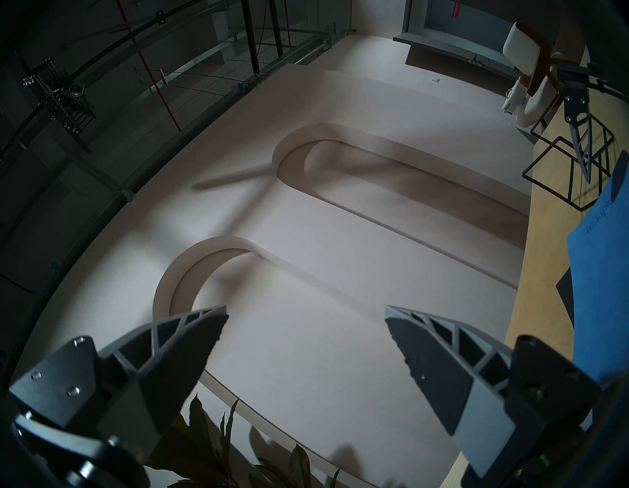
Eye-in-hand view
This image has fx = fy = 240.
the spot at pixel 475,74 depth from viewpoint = 105.4 inches
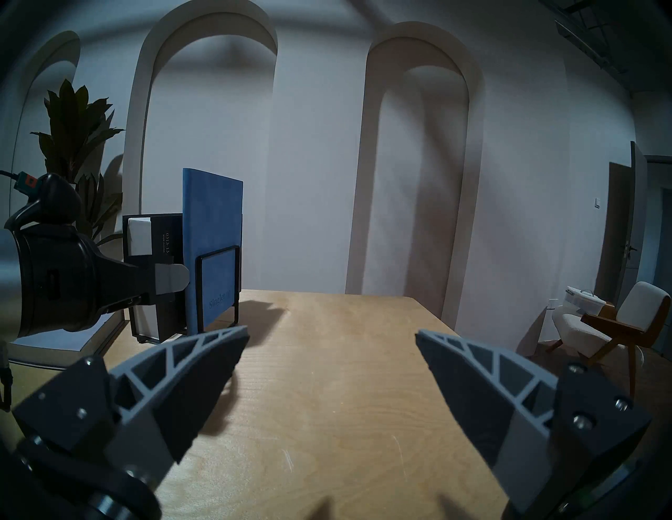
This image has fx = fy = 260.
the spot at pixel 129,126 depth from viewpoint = 47.1 inches
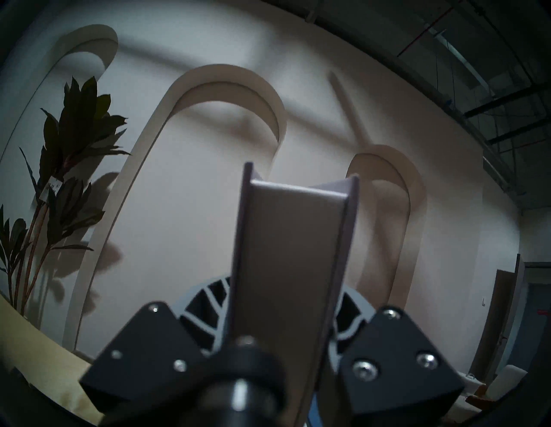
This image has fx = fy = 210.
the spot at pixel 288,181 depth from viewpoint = 51.8 inches
